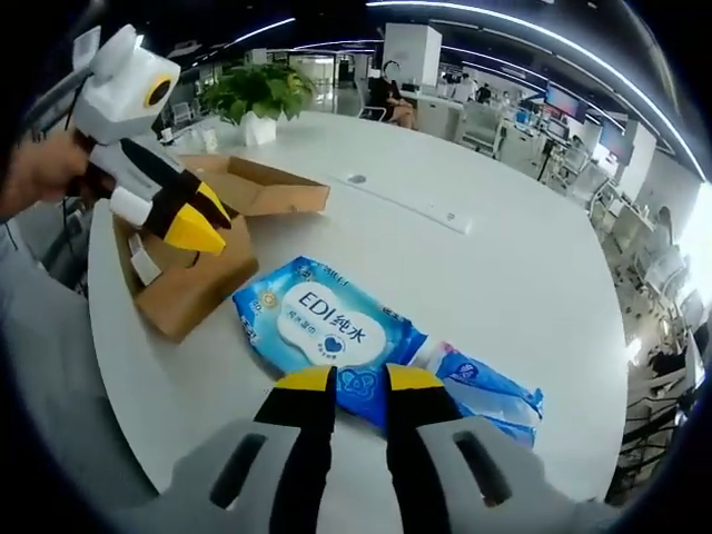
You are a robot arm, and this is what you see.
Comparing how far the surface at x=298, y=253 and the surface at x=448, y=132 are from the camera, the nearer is the surface at x=298, y=253.
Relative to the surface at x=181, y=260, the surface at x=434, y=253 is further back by 146mm.
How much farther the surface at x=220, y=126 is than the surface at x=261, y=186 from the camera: 571mm.
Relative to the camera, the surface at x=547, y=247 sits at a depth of 376mm.
